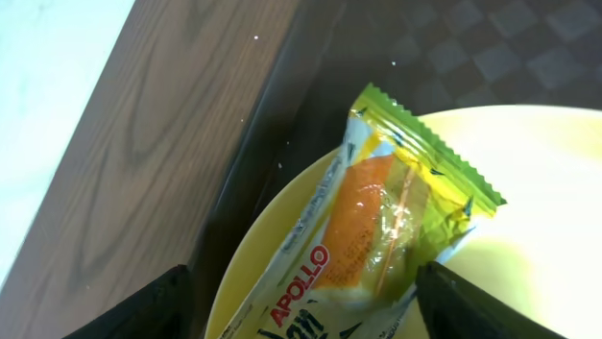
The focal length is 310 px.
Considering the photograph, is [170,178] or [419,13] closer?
[419,13]

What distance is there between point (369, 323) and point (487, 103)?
0.290 feet

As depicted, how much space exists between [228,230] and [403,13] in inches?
5.14

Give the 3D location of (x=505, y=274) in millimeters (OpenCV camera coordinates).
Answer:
(63, 32, 95)

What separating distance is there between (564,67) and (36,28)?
32.3 centimetres

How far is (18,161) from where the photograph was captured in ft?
0.821

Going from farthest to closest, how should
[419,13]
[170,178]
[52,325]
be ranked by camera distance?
[52,325]
[170,178]
[419,13]

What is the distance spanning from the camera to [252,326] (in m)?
0.109

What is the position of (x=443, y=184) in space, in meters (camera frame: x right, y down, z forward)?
(0.043, 0.005, 0.094)

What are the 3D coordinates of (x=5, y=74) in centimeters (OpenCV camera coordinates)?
(-21.7, -7.0, 22.8)

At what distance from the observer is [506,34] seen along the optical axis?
11.5 centimetres

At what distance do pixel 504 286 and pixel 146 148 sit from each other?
210mm

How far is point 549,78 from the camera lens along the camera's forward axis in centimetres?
10.4

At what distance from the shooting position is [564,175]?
0.088 meters

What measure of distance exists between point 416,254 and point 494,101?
0.063 metres

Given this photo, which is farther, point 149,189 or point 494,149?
point 149,189

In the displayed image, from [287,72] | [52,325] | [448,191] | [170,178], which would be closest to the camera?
[448,191]

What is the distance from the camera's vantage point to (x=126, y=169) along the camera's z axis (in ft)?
0.710

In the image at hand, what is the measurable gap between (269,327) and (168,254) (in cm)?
9.1

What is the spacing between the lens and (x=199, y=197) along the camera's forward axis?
0.174m

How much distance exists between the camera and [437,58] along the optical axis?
0.126 metres

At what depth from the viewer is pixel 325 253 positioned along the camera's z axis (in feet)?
0.340

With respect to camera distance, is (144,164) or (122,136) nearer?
(144,164)
